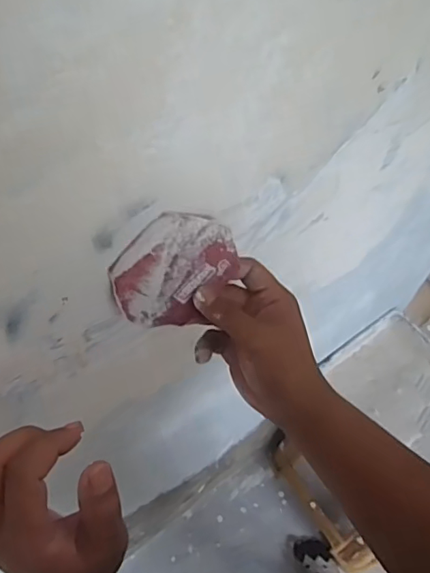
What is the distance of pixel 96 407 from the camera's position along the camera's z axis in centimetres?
59.9

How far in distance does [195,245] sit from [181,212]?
0.114 feet

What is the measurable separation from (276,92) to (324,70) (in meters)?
0.042

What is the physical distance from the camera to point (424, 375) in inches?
43.06

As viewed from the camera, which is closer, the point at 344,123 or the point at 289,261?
the point at 344,123

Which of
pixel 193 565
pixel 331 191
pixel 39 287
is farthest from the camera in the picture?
pixel 193 565

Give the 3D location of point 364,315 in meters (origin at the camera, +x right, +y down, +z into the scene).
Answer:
(0.267, 0.052, 0.986)

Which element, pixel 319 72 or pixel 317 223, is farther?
pixel 317 223

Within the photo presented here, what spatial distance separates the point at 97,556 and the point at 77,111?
247 millimetres

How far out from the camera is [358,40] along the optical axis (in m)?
0.362

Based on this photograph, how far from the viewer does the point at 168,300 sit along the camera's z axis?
1.364ft

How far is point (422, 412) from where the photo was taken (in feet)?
3.477

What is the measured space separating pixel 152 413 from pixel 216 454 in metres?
0.474

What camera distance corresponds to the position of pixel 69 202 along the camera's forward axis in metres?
0.298

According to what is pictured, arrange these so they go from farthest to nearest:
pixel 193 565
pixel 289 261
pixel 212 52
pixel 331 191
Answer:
pixel 193 565 > pixel 289 261 > pixel 331 191 > pixel 212 52

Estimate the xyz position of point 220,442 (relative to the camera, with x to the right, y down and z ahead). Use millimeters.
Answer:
(9, 307, 1067)

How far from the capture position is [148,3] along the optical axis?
0.783ft

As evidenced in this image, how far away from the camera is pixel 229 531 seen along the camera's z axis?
137.2 centimetres

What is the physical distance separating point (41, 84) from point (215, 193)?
17.4 centimetres

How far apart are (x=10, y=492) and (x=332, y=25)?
33.5 cm

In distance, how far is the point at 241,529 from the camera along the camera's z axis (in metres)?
1.373

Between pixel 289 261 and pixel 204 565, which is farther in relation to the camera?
pixel 204 565

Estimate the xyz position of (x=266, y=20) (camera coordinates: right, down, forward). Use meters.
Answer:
(0.028, -0.146, 0.295)
